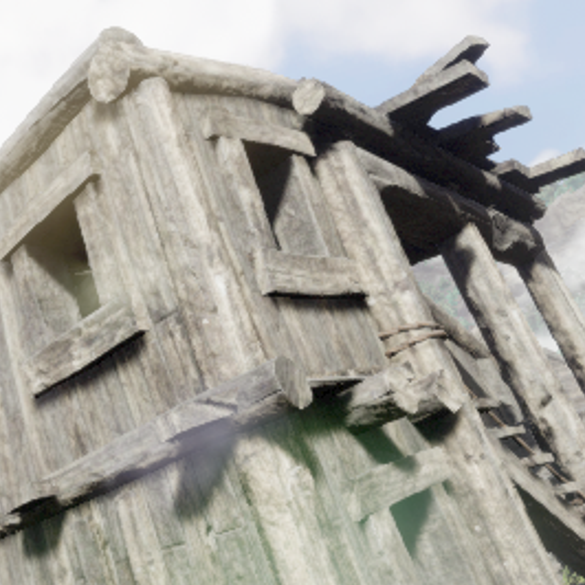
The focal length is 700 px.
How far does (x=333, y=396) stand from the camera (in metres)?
4.74

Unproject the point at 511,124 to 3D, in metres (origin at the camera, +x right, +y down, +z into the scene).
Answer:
(2.09, -1.65, 7.78)

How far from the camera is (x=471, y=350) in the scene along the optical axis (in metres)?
12.7

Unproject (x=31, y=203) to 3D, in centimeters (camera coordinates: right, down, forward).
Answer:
(-202, -70, 524)

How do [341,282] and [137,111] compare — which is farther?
[341,282]

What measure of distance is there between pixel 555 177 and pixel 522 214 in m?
0.69

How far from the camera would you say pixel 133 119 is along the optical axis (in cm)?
476

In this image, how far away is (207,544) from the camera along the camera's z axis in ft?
13.1

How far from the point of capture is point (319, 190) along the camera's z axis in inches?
247

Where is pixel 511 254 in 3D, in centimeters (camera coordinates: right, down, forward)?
(255, -43, 931)

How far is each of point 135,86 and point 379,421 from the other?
9.07 ft

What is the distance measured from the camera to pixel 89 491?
4554 millimetres

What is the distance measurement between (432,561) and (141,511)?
82.0 inches

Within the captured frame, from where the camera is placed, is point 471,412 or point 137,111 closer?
point 137,111

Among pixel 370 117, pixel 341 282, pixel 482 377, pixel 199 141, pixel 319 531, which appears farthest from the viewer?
pixel 482 377

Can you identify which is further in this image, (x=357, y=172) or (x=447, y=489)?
(x=357, y=172)

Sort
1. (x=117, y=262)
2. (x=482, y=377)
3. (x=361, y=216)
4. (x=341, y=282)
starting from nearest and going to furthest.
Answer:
(x=117, y=262)
(x=341, y=282)
(x=361, y=216)
(x=482, y=377)

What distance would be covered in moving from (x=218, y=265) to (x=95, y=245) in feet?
3.43

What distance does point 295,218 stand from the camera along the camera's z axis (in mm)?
5927

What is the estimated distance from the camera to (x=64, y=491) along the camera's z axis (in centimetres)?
466

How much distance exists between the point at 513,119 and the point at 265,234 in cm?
366

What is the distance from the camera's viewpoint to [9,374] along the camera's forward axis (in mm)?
5430

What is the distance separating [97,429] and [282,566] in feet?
5.81
